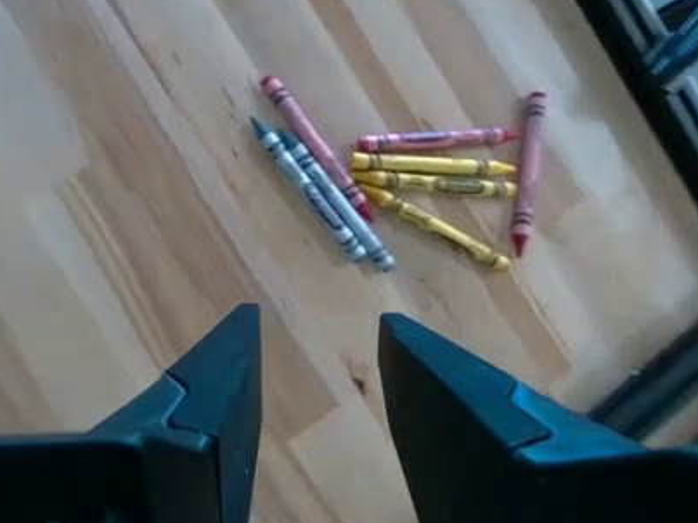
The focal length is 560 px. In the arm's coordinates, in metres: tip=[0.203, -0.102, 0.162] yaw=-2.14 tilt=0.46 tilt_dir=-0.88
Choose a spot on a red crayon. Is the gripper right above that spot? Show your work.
Red crayon: at (274, 89)
Where the gripper would land: (251, 301)
Offset right in the image ≈ 0.010 m
Offset up in the image ≈ 0.106 m
Image right, in the arm's axes = (cos(yaw), sin(yaw)) = (cos(-2.14), sin(-2.14)) = (-0.539, -0.842)
Image up, in the arm's axes = (-sin(yaw), cos(yaw)) = (0.842, -0.539)
Move = offset right × image right + offset up × image up = 0.010 × (-0.539, -0.842) + 0.106 × (0.842, -0.539) = (0.084, -0.066) m
Goal = tip + move = (0.203, -0.102) + (0.084, -0.066) = (0.287, -0.168) m
Distance to move = √(0.084² + (-0.066)²) = 0.107 m
Lined up (within 0.02 m)? 0.107 ≥ 0.02, so no
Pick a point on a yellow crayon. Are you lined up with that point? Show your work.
Yellow crayon: at (385, 200)
Where the gripper would land: (251, 301)
Offset right in the image ≈ 0.069 m
Offset up in the image ≈ 0.052 m
Image right, in the arm's axes = (cos(yaw), sin(yaw)) = (cos(-2.14), sin(-2.14)) = (-0.539, -0.842)
Image up, in the arm's axes = (-sin(yaw), cos(yaw)) = (0.842, -0.539)
Move = offset right × image right + offset up × image up = 0.069 × (-0.539, -0.842) + 0.052 × (0.842, -0.539) = (0.007, -0.086) m
Goal = tip + move = (0.203, -0.102) + (0.007, -0.086) = (0.210, -0.188) m
Distance to move = √(0.007² + (-0.086)²) = 0.086 m
Lined up (within 0.02 m)? 0.086 ≥ 0.02, so no
